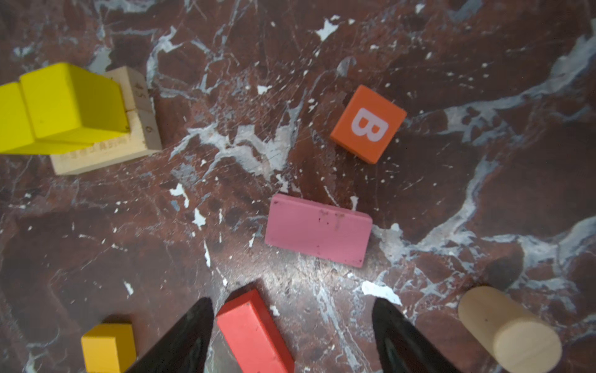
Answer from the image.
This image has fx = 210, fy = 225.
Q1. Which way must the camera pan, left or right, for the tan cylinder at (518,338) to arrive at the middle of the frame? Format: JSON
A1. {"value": "right"}

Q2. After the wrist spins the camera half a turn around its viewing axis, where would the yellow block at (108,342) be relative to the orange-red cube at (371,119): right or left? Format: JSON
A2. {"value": "right"}

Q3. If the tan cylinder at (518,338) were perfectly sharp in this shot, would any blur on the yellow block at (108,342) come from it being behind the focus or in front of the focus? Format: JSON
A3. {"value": "behind the focus"}

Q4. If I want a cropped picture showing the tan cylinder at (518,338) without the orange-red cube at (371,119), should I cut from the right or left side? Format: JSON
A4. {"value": "left"}

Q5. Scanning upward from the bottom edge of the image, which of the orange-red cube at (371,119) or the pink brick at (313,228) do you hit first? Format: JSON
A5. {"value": "the pink brick"}

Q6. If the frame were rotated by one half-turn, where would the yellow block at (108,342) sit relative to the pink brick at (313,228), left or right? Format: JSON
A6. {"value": "right"}

